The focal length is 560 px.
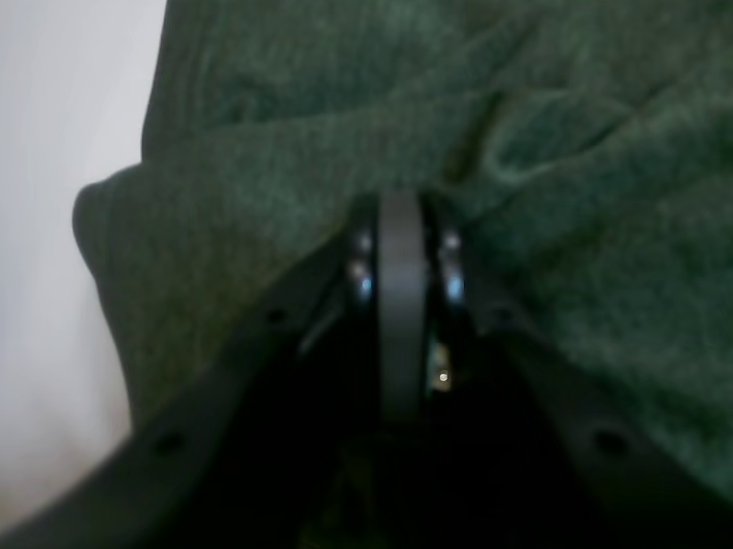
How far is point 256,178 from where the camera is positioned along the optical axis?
147 millimetres

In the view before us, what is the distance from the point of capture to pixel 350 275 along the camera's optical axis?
3.97 inches

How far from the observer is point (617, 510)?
0.054 metres

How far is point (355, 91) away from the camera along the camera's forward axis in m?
0.155

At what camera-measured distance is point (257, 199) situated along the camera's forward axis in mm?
146

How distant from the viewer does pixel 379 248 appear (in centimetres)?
10.2

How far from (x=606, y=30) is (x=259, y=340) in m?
0.111

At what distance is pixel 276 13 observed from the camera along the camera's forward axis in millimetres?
164

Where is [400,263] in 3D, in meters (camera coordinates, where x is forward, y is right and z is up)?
(0.100, 0.006, 0.002)

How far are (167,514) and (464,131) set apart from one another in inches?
4.21

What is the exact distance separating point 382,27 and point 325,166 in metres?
0.048

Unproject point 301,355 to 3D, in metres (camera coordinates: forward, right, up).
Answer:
(0.086, -0.010, -0.012)

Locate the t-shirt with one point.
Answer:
[169,69]

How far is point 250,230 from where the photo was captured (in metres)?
0.144
